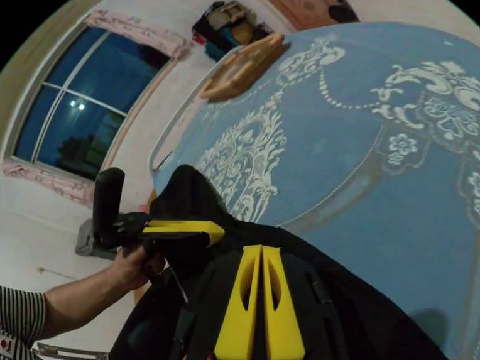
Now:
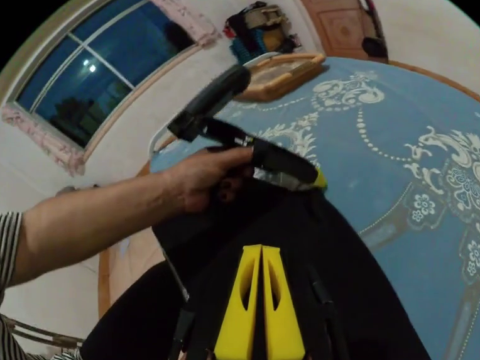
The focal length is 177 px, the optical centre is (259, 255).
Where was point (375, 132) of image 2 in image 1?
[338, 89]
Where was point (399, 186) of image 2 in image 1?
[369, 134]
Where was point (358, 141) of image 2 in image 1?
[322, 103]
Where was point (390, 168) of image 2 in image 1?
[357, 119]
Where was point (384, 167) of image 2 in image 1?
[351, 119]
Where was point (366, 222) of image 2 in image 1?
[337, 182]
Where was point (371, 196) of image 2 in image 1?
[339, 153]
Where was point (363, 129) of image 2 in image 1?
[325, 89]
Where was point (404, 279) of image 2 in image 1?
[389, 235]
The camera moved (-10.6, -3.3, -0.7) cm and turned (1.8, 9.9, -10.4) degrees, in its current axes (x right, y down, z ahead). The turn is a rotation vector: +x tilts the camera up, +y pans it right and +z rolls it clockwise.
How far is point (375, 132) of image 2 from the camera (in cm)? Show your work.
Match in image 1: (338, 89)
Lens distortion: too large to triangulate
Depth ≈ 35.8 cm
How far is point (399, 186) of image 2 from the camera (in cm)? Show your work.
Match in image 1: (369, 134)
Lens distortion: too large to triangulate
Depth ≈ 29.5 cm
